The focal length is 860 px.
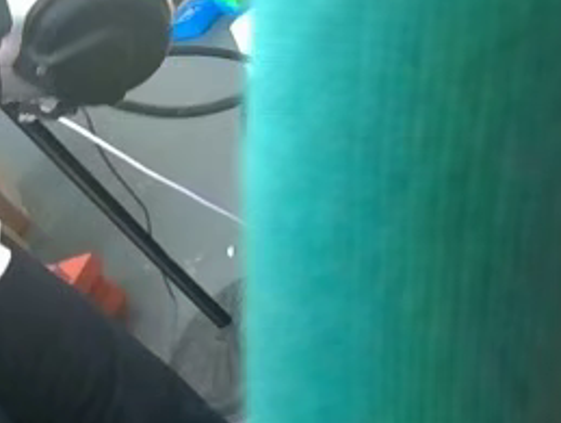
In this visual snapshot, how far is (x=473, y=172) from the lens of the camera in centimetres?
5.2

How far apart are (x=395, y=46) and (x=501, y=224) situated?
1.3 centimetres

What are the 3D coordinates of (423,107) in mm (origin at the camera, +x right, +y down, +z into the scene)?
(9, -6, 52)

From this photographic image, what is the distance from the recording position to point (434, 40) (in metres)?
0.052

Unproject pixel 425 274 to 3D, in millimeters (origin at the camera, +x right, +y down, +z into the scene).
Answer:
(9, 4, 53)

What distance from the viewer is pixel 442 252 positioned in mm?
53

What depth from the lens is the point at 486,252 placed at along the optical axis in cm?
5.2

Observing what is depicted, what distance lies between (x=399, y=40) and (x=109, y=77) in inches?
13.85

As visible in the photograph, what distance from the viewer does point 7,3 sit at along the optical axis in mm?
357

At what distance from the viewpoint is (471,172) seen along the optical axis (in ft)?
0.171

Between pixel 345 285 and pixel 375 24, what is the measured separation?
0.053 ft

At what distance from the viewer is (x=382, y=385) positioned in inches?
2.14

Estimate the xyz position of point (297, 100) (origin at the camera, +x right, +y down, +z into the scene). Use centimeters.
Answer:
(0.1, -0.7, 5.4)

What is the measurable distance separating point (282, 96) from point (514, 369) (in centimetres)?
2.3

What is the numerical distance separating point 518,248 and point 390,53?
0.014m

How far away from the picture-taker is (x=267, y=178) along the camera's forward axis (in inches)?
2.21

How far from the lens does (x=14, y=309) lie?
2.370ft
